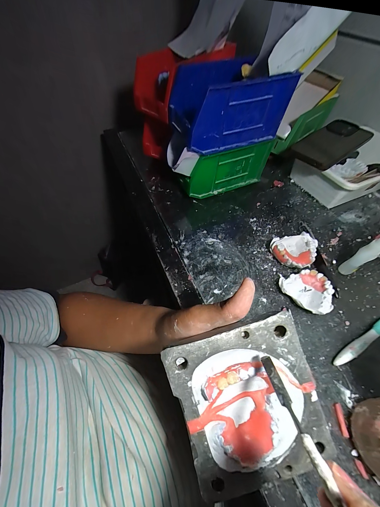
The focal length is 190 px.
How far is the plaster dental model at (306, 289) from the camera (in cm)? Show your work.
Opposite edges: (280, 276), (327, 314)
True size ≈ 8.3 cm
Size in pixels = √((327 - 280)² + (314 - 276)²) = 60 px
Depth = focal length × true size / size in pixels = 190 × 8.3 / 60 = 26.3 cm
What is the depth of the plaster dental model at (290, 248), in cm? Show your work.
Opposite edges: (269, 248), (317, 248)
True size ≈ 7.6 cm
Size in pixels = 317 - 269 = 48 px
Depth = focal length × true size / size in pixels = 190 × 7.6 / 48 = 30.1 cm
